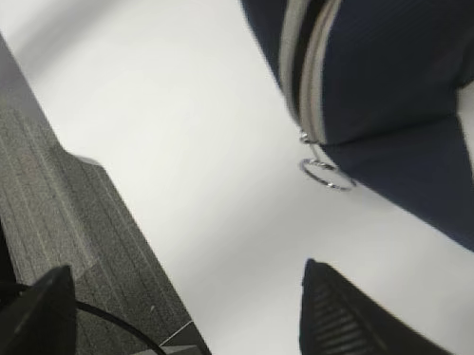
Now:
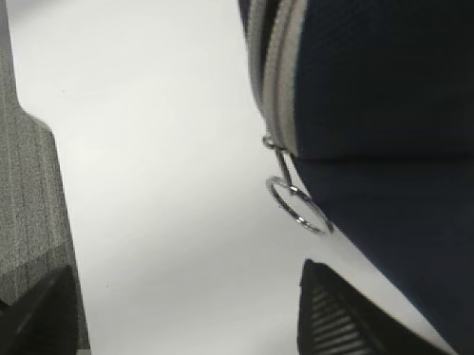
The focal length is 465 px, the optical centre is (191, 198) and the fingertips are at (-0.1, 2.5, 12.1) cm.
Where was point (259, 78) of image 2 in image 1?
[294, 96]
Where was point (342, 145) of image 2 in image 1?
[359, 131]
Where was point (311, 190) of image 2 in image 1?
[338, 163]
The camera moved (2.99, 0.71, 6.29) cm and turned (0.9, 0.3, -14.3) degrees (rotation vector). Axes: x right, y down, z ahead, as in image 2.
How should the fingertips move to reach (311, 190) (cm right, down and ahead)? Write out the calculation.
Match in image 1: (338, 163)
Lens distortion: small
Without the rotation = (338, 163) rotated by (-0.9, -0.3, 14.3) degrees = (338, 207)
Shift in x = 338 - 311 = 27 px
Pixels from centre = 338 - 191 = 147 px
Depth = (focal length × move right - pixels from centre × move ahead) / shift = (465 × 2.99 - 147 × 6.29) / 27 = (1390.35 - 924.63) / 27 = 465.72 / 27 = 17.2 cm
Right of the camera = (x - centre x) × depth / focal length = (311 - 191) × 17.2 / 465 = 4.4 cm
Down from the camera = (y - centre y) × depth / focal length = (190 - 198) × 17.2 / 465 = -0.3 cm
From the fingertips = (right, down, depth) - fingertips = (4.4, -0.3, 17.2) - (-0.1, 2.5, 12.1) = (4.5, -2.8, 5.1) cm
Is that point where the fingertips would close? no
